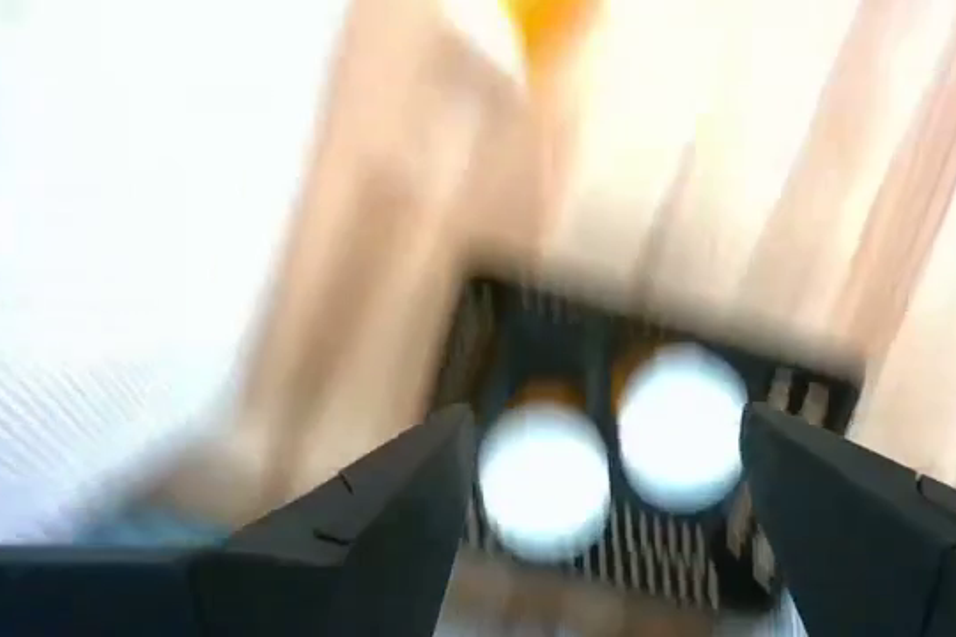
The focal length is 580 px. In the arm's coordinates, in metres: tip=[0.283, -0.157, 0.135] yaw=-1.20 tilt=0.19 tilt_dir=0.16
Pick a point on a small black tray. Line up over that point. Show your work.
Small black tray: at (528, 335)
Where the gripper would land: (570, 316)
Error right in the image: about -0.018 m
Error up in the image: about -0.009 m
Image right, in the arm's axes = (cos(yaw), sin(yaw)) = (cos(-1.20), sin(-1.20)) = (0.362, -0.932)
Image up, in the arm's axes = (-sin(yaw), cos(yaw)) = (0.932, 0.362)
Move = error right * image right + error up * image up = -0.018 * (0.362, -0.932) + (-0.009) * (0.932, 0.362) = (-0.015, 0.014) m
Target = tip + move = (0.283, -0.157) + (-0.015, 0.014) = (0.268, -0.143) m
Distance to move = sqrt((-0.015)^2 + 0.014^2) = 0.021 m
Lined up before moving (within 0.02 m)? 0.021 >= 0.02, so no
